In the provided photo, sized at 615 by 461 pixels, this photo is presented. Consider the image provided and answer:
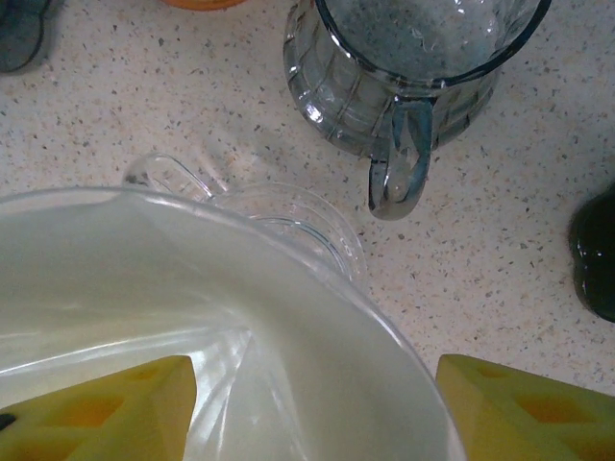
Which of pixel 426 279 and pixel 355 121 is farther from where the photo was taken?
pixel 426 279

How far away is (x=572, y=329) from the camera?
0.727ft

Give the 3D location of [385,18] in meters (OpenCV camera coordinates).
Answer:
(0.042, -0.119, 0.205)

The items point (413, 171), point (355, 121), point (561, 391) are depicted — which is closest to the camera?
point (561, 391)

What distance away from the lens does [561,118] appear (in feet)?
0.681

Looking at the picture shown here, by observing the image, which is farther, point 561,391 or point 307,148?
point 307,148

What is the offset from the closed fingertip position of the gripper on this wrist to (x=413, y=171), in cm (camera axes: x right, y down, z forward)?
(3.6, -5.7, 4.2)

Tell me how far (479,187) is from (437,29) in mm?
91

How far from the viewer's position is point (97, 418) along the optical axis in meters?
0.072

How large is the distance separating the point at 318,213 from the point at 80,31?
0.173 meters

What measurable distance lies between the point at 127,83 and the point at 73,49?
1.44 inches

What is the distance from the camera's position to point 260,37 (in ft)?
0.689

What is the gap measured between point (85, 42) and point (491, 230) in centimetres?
25.9

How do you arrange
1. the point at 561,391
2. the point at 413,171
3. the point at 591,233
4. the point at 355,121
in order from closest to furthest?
the point at 561,391, the point at 413,171, the point at 355,121, the point at 591,233

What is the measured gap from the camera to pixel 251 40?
0.210m

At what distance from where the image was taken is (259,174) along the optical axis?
0.219 m

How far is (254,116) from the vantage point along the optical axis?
0.215 meters

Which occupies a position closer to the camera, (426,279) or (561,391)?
(561,391)

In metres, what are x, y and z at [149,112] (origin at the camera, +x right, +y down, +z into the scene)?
(-0.093, -0.071, 0.218)

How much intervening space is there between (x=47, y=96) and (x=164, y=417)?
0.224 metres

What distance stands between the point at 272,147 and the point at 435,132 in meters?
0.090

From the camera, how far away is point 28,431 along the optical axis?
59 millimetres

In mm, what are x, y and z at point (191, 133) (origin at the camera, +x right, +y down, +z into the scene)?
(-68, -59, 218)

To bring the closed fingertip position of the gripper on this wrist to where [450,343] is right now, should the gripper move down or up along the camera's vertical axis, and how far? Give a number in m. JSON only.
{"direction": "down", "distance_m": 0.031}

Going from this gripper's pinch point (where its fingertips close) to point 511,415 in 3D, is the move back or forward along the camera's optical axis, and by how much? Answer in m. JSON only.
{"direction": "back", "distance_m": 0.031}

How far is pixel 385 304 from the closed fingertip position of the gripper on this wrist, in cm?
14.0

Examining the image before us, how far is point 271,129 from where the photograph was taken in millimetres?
216
